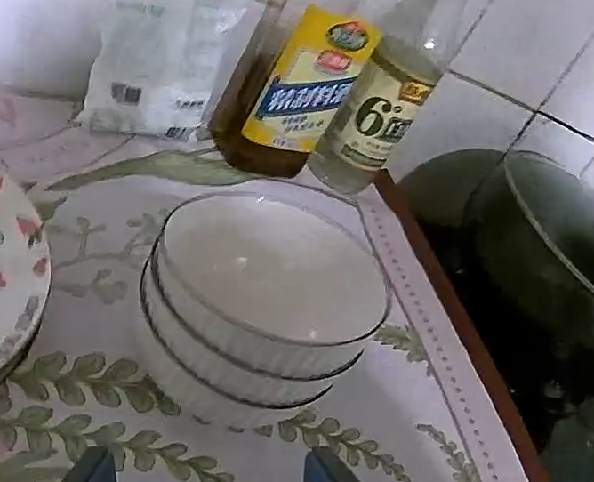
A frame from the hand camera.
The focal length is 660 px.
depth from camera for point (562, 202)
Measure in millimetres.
602 mm

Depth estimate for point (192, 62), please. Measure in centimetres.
49.7 cm

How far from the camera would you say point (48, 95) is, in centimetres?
51.4 cm

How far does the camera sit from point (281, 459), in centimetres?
36.7 cm

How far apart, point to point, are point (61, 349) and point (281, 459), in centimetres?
14.0 cm

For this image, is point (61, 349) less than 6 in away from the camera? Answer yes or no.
No

